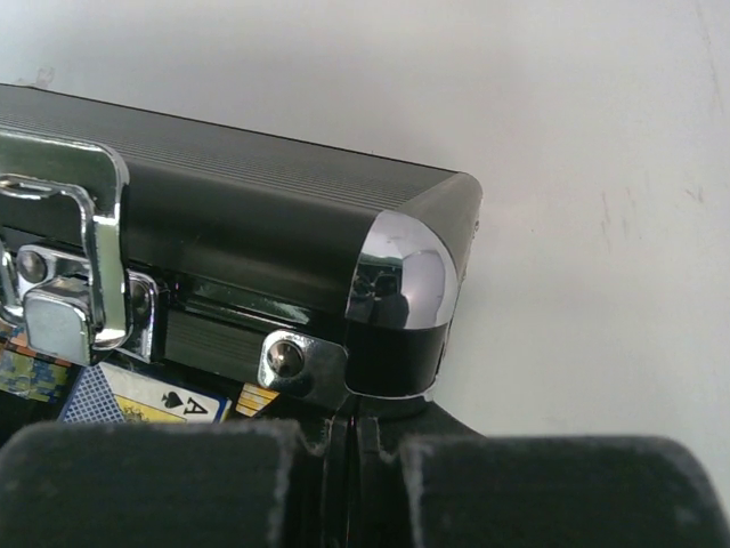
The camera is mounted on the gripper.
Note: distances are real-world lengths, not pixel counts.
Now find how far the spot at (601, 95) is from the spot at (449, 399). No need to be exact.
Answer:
The distance is about 0.22 metres.
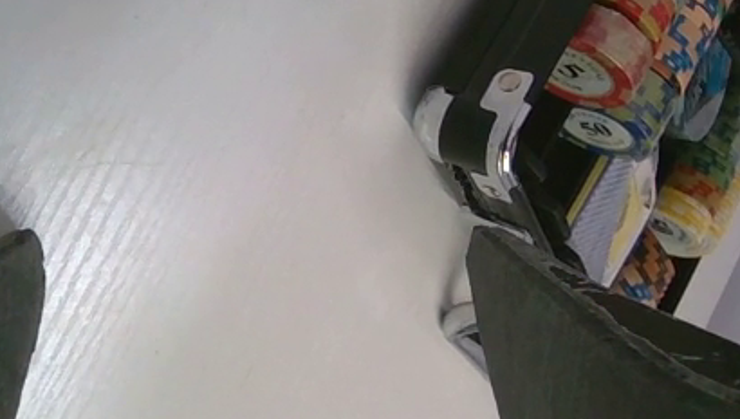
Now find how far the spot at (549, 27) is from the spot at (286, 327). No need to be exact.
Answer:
The distance is about 0.11 metres.
